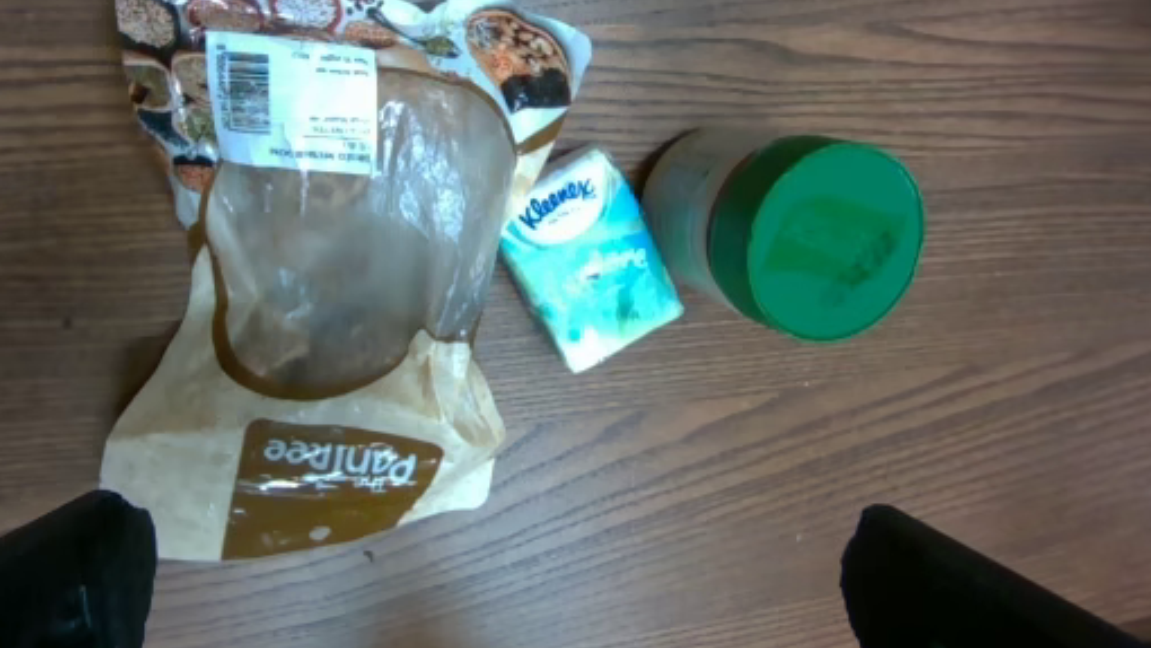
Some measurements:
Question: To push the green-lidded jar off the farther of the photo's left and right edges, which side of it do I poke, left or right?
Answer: right

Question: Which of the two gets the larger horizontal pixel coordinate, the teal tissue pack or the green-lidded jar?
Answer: the green-lidded jar

